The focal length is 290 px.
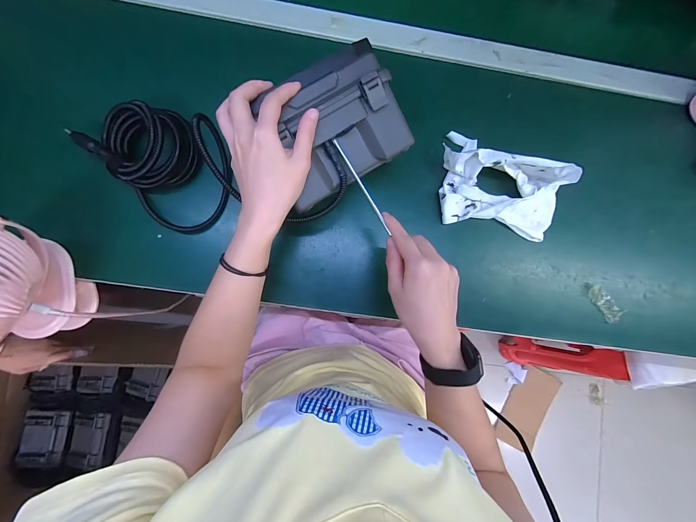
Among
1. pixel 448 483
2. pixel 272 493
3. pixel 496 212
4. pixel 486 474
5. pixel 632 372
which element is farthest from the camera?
pixel 632 372

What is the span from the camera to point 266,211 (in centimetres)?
29.9

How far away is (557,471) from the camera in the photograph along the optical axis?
1.163 metres

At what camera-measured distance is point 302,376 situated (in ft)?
1.387

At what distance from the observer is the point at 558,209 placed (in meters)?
0.433

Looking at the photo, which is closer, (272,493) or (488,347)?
(272,493)

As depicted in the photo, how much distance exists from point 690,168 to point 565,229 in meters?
0.245

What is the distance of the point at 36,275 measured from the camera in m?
0.315

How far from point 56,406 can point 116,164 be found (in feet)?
2.903

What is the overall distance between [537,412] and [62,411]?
155.6 centimetres

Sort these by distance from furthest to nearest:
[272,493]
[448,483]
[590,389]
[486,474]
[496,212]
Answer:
[590,389] → [496,212] → [486,474] → [448,483] → [272,493]

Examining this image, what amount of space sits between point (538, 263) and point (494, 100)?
259 millimetres

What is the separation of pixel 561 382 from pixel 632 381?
1.519 feet

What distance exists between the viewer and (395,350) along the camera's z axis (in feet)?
1.713

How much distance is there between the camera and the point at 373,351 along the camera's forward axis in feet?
1.668

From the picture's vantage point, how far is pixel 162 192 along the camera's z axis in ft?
1.326

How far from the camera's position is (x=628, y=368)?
0.677m

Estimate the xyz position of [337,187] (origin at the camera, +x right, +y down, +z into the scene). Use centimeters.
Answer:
(-1.2, -8.6, 34.2)

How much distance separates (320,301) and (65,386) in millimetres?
929

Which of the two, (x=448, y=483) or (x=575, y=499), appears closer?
(x=448, y=483)

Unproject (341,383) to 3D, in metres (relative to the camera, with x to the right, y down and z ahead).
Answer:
(-0.007, 0.143, 0.342)

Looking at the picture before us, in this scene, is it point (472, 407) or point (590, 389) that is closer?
point (472, 407)

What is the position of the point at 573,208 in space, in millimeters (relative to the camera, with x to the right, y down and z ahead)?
(341, -79, 441)
